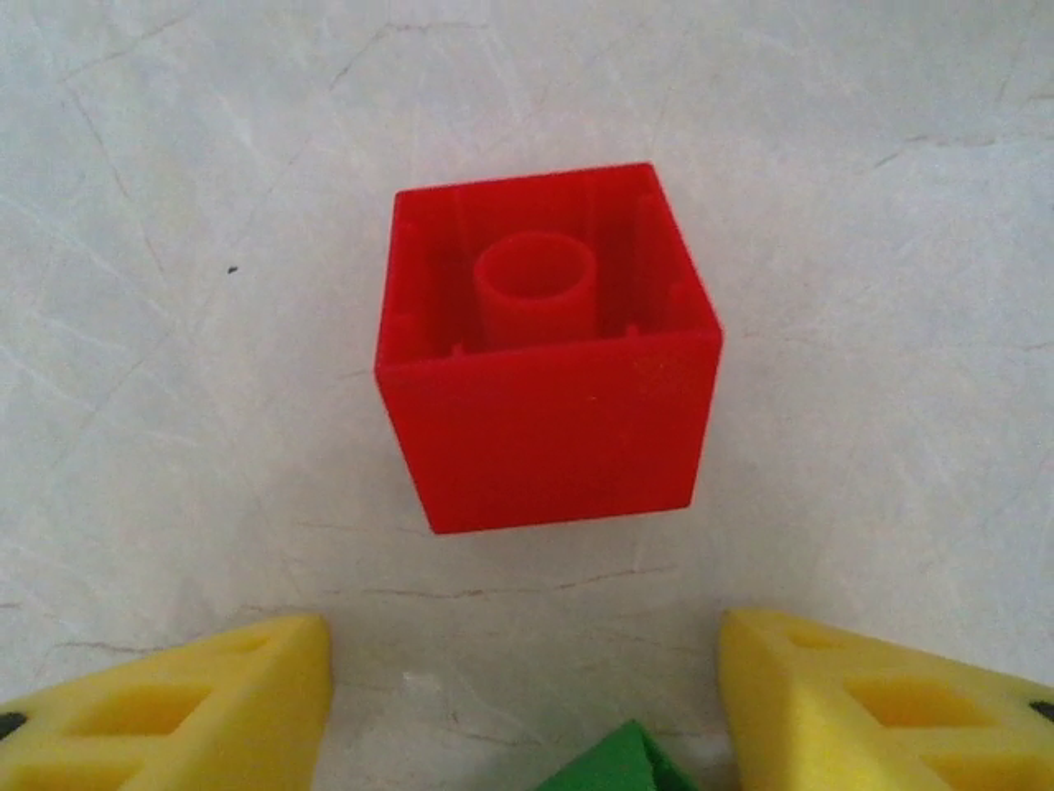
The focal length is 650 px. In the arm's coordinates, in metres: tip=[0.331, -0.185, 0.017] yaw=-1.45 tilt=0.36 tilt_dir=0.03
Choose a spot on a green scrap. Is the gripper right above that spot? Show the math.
Green scrap: at (634, 760)
Going straight down, the gripper lands at: (523, 642)
Error right in the picture ≈ 0.014 m
Error up in the picture ≈ -0.014 m
Picture right, in the arm's axes = (cos(yaw), sin(yaw)) = (cos(-1.45), sin(-1.45)) = (0.121, -0.993)
Picture up, in the arm's axes = (-sin(yaw), cos(yaw)) = (0.993, 0.121)
Move = error right × picture right + error up × picture up = 0.014 × (0.121, -0.993) + (-0.014) × (0.993, 0.121) = (-0.012, -0.016) m
Target = tip + move = (0.331, -0.185) + (-0.012, -0.016) = (0.319, -0.201) m
Length of the move = √((-0.012)² + (-0.016)²) = 0.02000 m
Lined up (within 0.02 m)? 0.02000 ≥ 0.02, so no
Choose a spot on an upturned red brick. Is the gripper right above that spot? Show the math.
Upturned red brick: at (549, 396)
Going straight down, the gripper lands at: (523, 642)
Error right in the picture ≈ 0.001 m
Error up in the picture ≈ 0.037 m
Picture right, in the arm's axes = (cos(yaw), sin(yaw)) = (cos(-1.45), sin(-1.45)) = (0.121, -0.993)
Picture up, in the arm's axes = (-sin(yaw), cos(yaw)) = (0.993, 0.121)
Move = error right × picture right + error up × picture up = 0.001 × (0.121, -0.993) + 0.037 × (0.993, 0.121) = (0.037, 0.003) m
Target = tip + move = (0.331, -0.185) + (0.037, 0.003) = (0.368, -0.182) m
Length of the move = √(0.037² + 0.003²) = 0.037 m
Lined up (within 0.02 m)? 0.037 ≥ 0.02, so no
